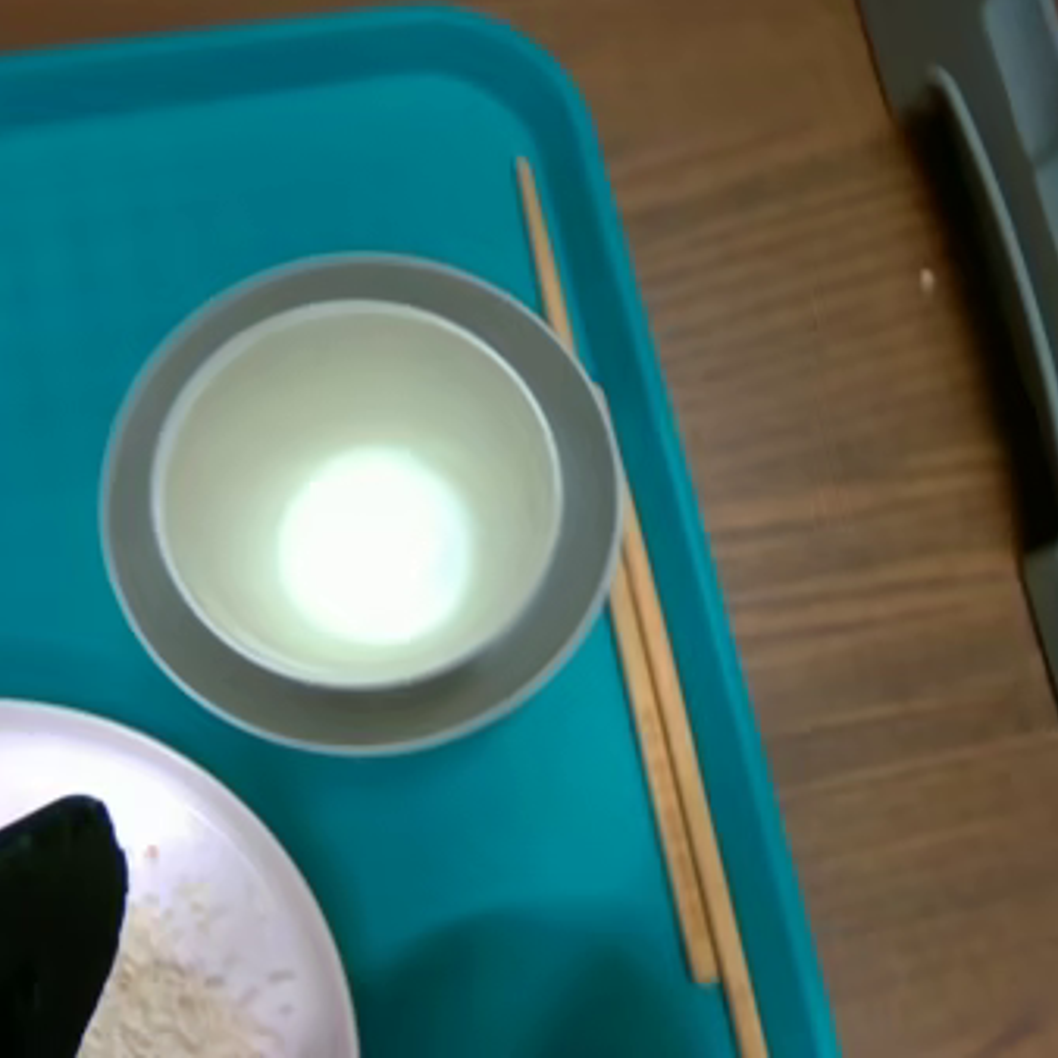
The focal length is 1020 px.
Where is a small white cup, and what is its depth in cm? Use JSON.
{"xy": [355, 527], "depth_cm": 27.5}
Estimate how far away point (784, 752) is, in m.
0.291
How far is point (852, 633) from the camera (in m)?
0.301
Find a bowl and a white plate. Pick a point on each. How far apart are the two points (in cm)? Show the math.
Bowl: at (564, 602), depth: about 24.0 cm
White plate: at (220, 852), depth: about 25.4 cm
Gap in the image plane: about 10.9 cm
Depth gap = 25.4 - 24.0 = 1.4 cm
Total distance = sqrt(gap in the image plane^2 + depth gap^2) = sqrt(10.9^2 + 1.4^2) = 11.0 cm
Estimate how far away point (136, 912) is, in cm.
24.9
